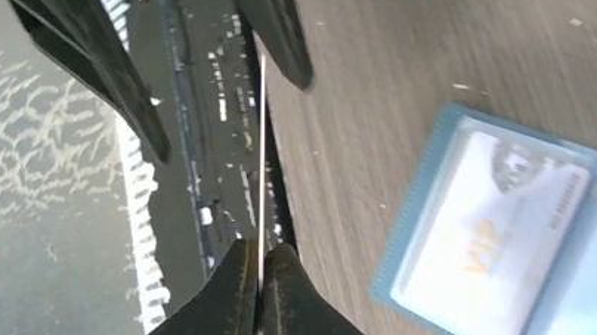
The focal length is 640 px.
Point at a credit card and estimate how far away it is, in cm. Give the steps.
Location: (498, 214)
Opposite edges: (446, 329), (532, 141)
Size in pixels = sqrt((532 - 446)^2 + (329 - 141)^2) = 207 px
Real size ≈ 9.3 cm
Distance from the camera = focal length * real size / size in pixels = 640 * 9.3 / 207 = 28.8 cm
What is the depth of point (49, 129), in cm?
53.1
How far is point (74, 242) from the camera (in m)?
0.491
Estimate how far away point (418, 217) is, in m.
0.308
